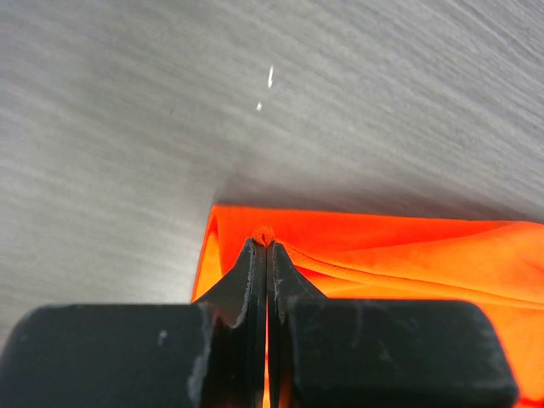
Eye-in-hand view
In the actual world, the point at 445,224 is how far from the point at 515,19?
about 14.0 cm
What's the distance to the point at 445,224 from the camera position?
about 24.6 cm
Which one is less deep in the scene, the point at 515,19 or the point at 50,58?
the point at 50,58
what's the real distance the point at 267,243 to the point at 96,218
about 11.9 cm
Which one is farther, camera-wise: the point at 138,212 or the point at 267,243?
the point at 138,212
